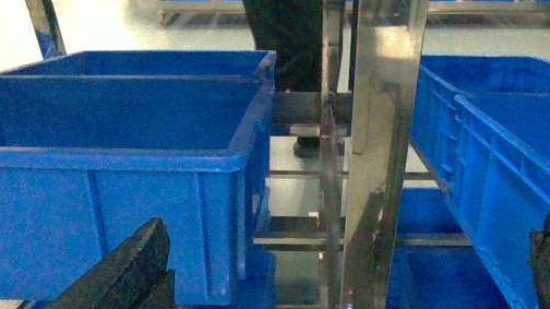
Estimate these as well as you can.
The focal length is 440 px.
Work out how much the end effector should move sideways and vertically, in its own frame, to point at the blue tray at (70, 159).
22.0 cm to the left, 14.3 cm down.

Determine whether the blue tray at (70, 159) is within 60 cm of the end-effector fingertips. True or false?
True.

